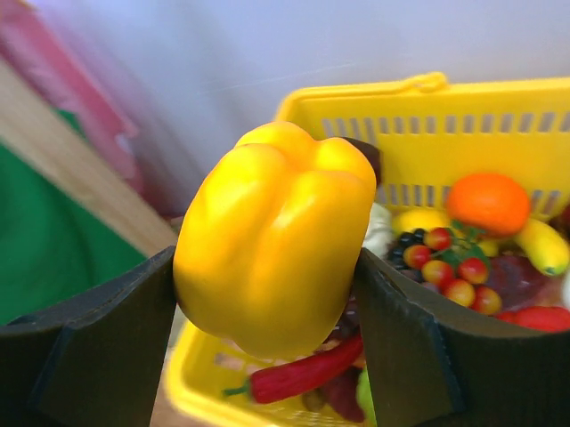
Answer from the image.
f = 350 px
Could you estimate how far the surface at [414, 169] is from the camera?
15.5 inches
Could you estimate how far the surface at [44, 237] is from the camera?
15.9 inches
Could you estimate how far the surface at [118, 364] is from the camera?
3.5 inches
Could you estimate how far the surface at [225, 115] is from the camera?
18.9 inches
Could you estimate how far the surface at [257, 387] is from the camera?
10.6 inches
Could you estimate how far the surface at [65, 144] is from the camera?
12.2 inches
